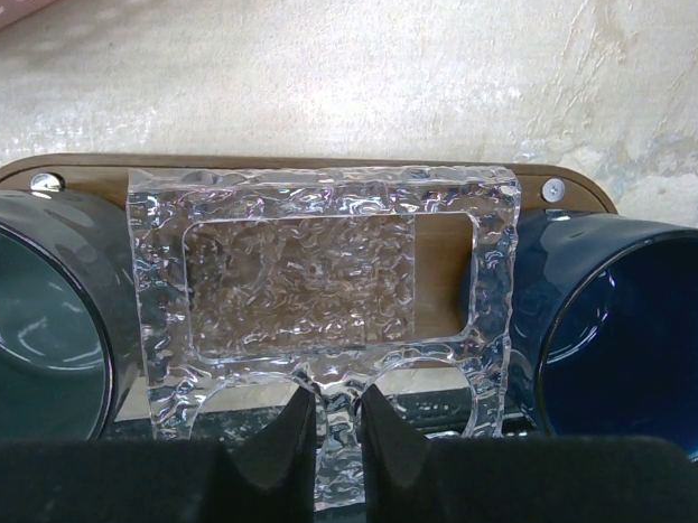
Q1. Okay, point (537,73) versus point (295,193): which one's closer to the camera?
A1. Point (295,193)

Q2. Report the depth value at point (622,74).
A2. Roughly 247 mm

Q3. Tell me if point (607,92) is nearer to the camera than 200 mm.
A3. No

